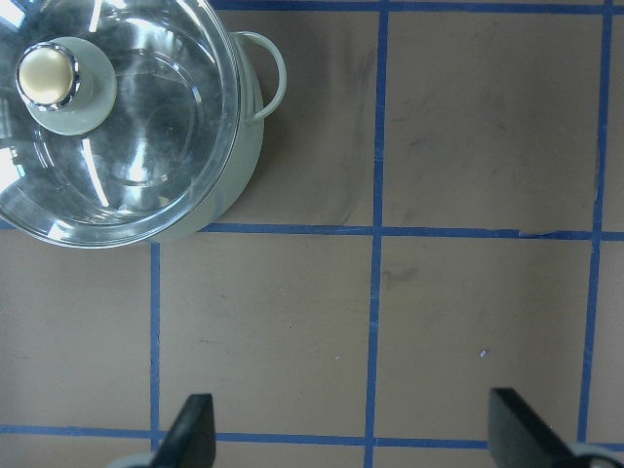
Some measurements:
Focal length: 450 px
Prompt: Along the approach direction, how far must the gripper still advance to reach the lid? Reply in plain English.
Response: 0.185 m ahead.

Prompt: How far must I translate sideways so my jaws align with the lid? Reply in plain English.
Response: Best guess: 0.190 m to the left.

